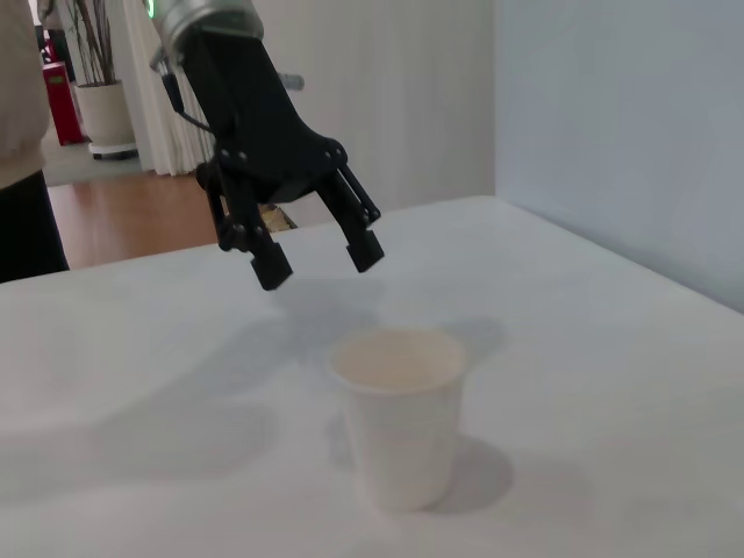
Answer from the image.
0.1 m: is the paper cup wider than that? Write 1 for yes and 0 for no. Answer: 0
Okay, and how long is the paper cup? In meters, please. Number only. Answer: 0.10
Give me the direct distance from the potted plant seen at x=101, y=101 to the paper cup seen at x=401, y=378. In meters, please. Number only. Answer: 3.79
Which one's further back, the potted plant or the paper cup? Answer: potted plant
